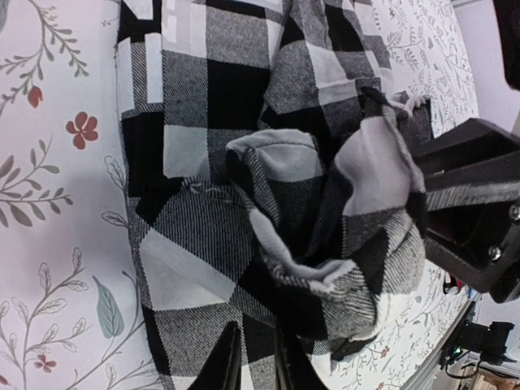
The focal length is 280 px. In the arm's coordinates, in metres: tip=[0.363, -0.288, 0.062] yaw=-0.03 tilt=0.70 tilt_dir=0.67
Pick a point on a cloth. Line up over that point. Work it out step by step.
Cloth: at (199, 71)
Spot straight below the gripper: (224, 305)
Error right in the image: about -0.006 m
Error up in the image: about 0.109 m
Image right, in the arm's axes = (cos(yaw), sin(yaw)) = (cos(-0.03), sin(-0.03)) = (1.000, -0.030)
Image up, in the arm's axes = (-sin(yaw), cos(yaw)) = (0.030, 1.000)
Move = error right * image right + error up * image up = -0.006 * (1.000, -0.030) + 0.109 * (0.030, 1.000) = (-0.003, 0.109) m
Goal = tip + move = (0.363, -0.288) + (-0.003, 0.109) = (0.360, -0.179) m
Distance to move = sqrt((-0.003)^2 + 0.109^2) = 0.109 m
Already lined up (within 0.02 m)? 0.109 >= 0.02, so no
